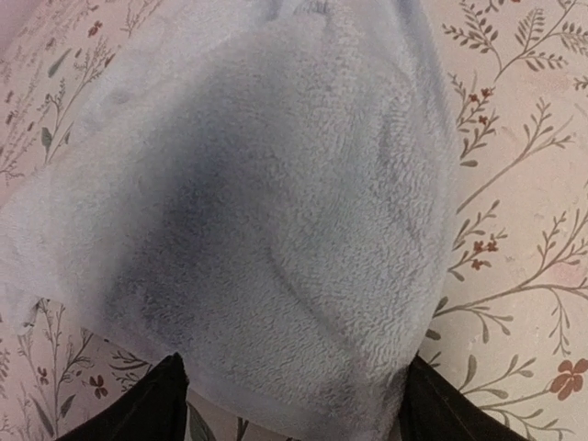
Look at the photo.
Prompt: Looking across the image horizontally, which side of the gripper fingers is the towel at (243, 213) on?
A: right
B: left
Response: B

Prompt: If the goal is to close the gap to the towel at (243, 213), should the gripper travel up or down in the image?
A: up
B: down
Response: A

